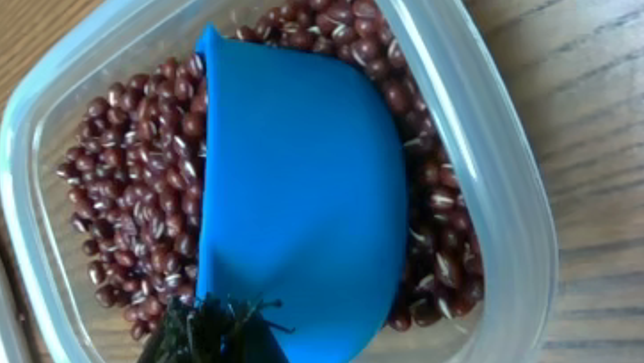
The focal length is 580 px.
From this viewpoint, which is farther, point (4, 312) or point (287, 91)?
point (4, 312)

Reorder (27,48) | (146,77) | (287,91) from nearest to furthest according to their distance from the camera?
(287,91) < (146,77) < (27,48)

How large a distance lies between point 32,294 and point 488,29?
0.163 metres

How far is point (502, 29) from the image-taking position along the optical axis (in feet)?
0.533

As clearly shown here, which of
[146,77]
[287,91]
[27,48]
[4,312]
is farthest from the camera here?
[4,312]

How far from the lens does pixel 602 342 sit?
0.558 ft

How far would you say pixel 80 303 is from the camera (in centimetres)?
19.0

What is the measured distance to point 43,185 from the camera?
18.6 centimetres

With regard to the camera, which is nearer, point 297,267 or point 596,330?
point 297,267

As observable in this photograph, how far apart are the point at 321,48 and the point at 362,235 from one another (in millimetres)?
53

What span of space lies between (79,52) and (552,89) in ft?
0.418

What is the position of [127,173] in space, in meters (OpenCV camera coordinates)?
(-0.062, -0.002, 0.178)

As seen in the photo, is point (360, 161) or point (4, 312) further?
point (4, 312)

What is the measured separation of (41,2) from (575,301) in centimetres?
25.7

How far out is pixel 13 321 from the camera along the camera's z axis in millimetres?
321

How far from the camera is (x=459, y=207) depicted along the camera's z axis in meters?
0.135

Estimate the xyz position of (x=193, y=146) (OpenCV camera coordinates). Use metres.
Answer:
(-0.036, -0.010, 0.159)

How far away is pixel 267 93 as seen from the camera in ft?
0.403

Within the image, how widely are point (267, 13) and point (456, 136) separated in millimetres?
75

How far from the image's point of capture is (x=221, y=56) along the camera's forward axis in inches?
4.90

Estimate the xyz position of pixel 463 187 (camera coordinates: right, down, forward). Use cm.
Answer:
(2.4, 0.1, 10.4)

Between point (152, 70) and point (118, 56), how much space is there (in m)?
0.014

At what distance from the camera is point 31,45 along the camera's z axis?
0.276 m
